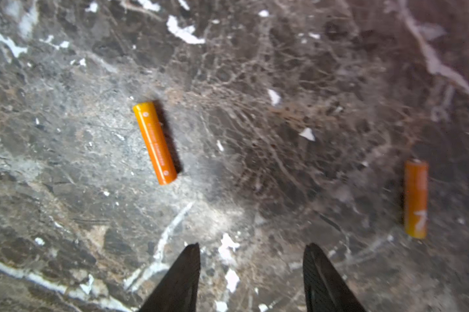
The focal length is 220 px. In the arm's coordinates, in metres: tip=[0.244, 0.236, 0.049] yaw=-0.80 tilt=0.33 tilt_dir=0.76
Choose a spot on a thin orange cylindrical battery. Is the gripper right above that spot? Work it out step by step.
Thin orange cylindrical battery: pixel (417, 168)
Where the gripper would land: (247, 210)
Gap right in the image ≈ 0.095 m
Gap up in the image ≈ 0.028 m
Image right, in the arm's axes = (cos(yaw), sin(yaw)) = (cos(-0.80), sin(-0.80)) = (0.697, -0.717)
Image up, in the arm's axes = (-sin(yaw), cos(yaw)) = (0.717, 0.697)
Move = gap right · image right + gap up · image up = 0.095 · (0.697, -0.717) + 0.028 · (0.717, 0.697) = (0.086, -0.049) m
Goal = tip + move = (0.244, 0.236) + (0.086, -0.049) = (0.330, 0.187) m
Distance to move = √(0.086² + (-0.049)²) = 0.099 m
Lined up (within 0.02 m)? 0.099 ≥ 0.02, so no
